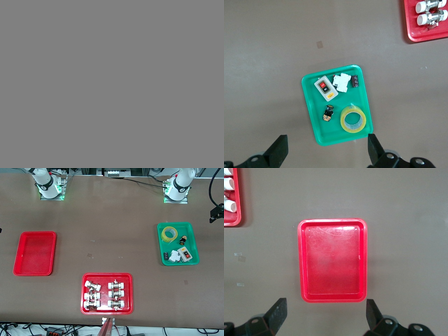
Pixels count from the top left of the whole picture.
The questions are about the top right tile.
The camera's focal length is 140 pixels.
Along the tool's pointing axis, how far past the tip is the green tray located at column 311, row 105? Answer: ~43.2 centimetres
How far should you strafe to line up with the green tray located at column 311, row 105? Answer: 10.3 centimetres left
